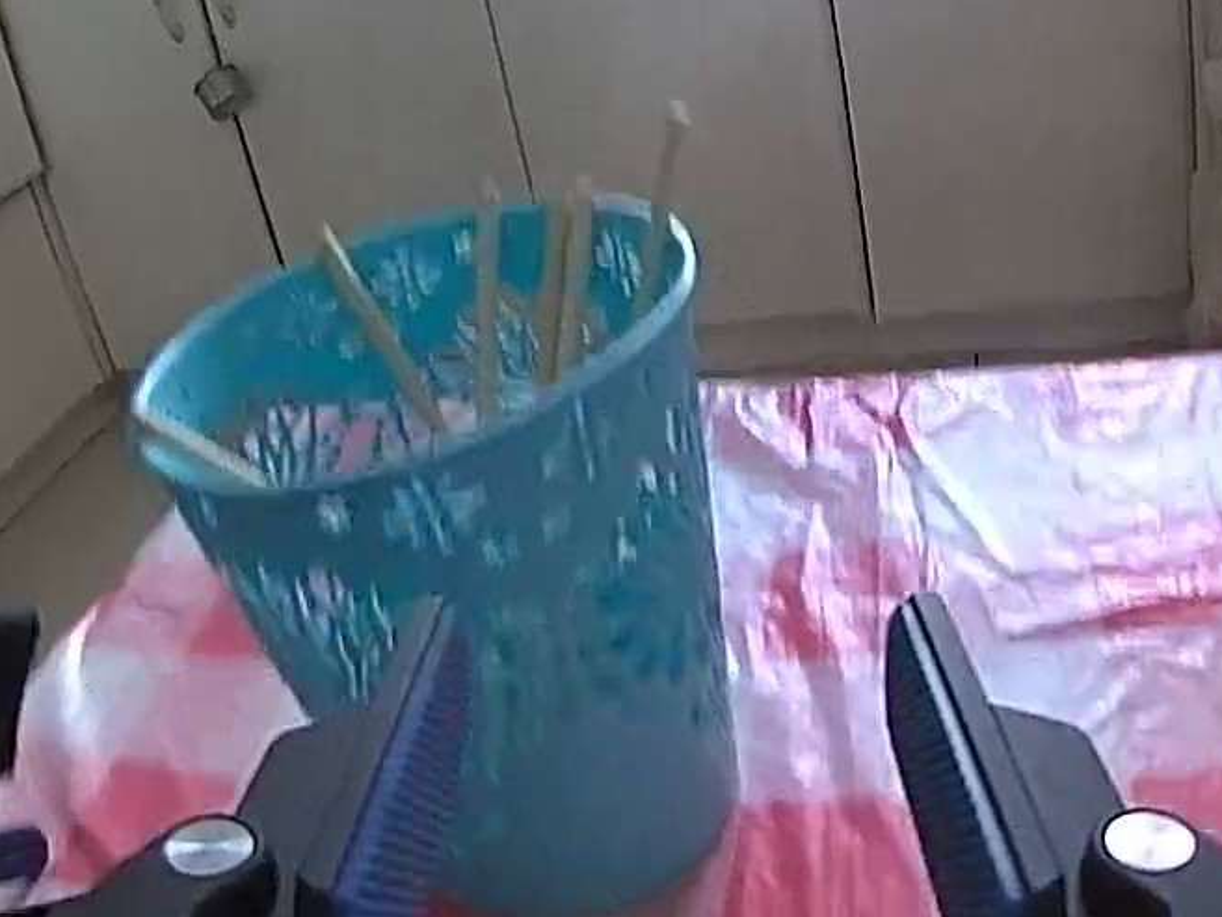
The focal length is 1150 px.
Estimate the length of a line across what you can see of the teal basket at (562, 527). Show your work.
Actual size ≈ 10.6 cm
Edges: (230, 589), (713, 551)
Size in the image = √((713 − 230)² + (589 − 551)²) = 484 px
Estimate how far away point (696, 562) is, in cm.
25.8
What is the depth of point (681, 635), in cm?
25.6
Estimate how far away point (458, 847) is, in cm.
26.0
